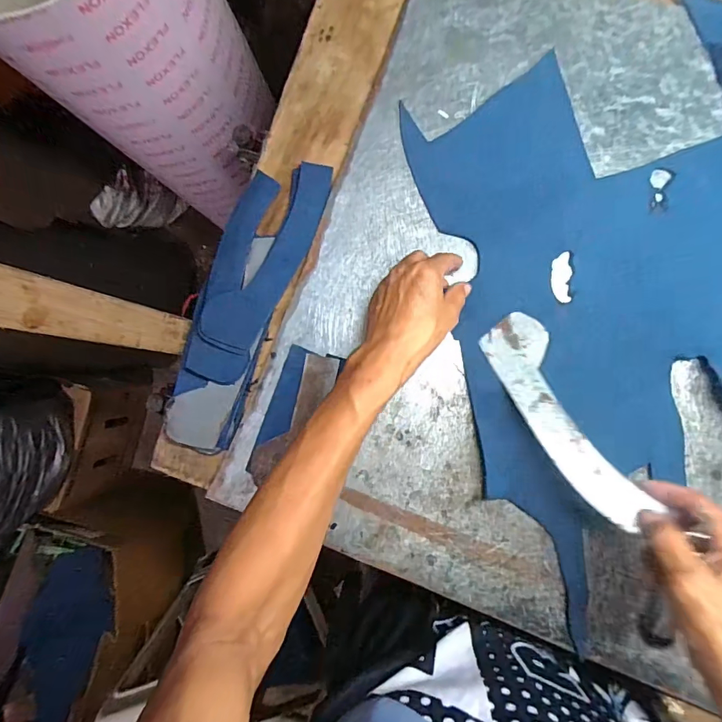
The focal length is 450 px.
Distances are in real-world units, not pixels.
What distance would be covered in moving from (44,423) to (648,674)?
1.22 m

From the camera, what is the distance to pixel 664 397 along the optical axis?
41.8 cm

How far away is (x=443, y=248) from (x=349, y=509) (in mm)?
279

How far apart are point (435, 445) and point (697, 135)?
1.305 ft

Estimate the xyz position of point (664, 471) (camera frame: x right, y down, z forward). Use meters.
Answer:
(0.280, 0.102, 0.410)

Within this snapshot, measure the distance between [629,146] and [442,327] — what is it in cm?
28.3

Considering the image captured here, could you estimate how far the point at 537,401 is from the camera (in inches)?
16.06

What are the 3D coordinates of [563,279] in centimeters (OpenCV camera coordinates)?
(20.0, -8.0, 44.0)

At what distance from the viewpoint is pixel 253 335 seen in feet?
1.49

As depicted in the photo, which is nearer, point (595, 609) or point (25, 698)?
point (595, 609)

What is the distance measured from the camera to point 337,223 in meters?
0.46

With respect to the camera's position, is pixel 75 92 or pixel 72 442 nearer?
pixel 75 92

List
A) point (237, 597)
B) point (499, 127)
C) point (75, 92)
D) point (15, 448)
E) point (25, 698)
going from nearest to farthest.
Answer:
point (237, 597) → point (499, 127) → point (75, 92) → point (15, 448) → point (25, 698)

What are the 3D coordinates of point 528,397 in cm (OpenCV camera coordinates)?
(15.5, 3.3, 41.2)

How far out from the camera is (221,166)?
0.82m

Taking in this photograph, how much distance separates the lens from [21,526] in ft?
3.52

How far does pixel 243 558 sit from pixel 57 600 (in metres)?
1.27

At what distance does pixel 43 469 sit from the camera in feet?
3.54

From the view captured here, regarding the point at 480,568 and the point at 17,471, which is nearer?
the point at 480,568

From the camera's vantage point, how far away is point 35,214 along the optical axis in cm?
99.8

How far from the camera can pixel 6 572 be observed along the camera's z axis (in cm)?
115.9

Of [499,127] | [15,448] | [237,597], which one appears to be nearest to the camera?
[237,597]

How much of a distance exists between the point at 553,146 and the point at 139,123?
1.915 ft
